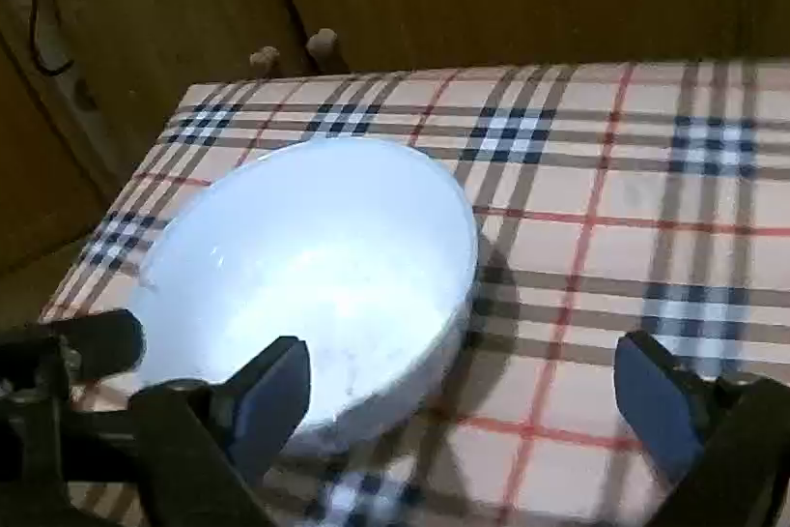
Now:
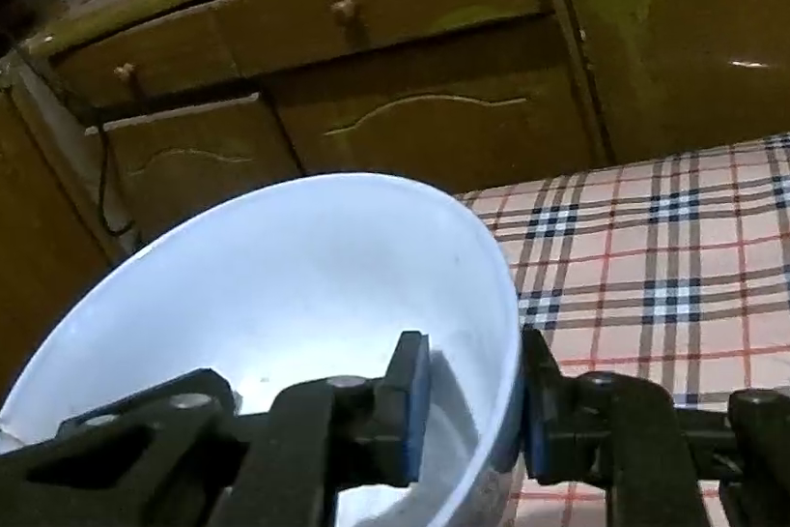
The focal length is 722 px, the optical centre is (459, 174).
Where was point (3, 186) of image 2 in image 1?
out of view
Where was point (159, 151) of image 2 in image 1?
out of view
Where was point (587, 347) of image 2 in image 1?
out of view
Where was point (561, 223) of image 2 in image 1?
[725, 152]
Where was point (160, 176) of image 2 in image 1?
[105, 1]
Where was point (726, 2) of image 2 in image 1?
out of view
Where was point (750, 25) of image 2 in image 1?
out of view
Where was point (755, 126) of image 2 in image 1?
out of view
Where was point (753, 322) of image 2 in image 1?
out of view
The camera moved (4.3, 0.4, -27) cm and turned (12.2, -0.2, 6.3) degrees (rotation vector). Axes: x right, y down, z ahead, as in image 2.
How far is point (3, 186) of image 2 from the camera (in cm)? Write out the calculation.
In image 1: out of view, so can't triangulate
Depth by eye: about 97.6 cm
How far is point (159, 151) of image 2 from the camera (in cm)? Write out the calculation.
In image 1: out of view, so can't triangulate
Depth by eye: about 97.3 cm
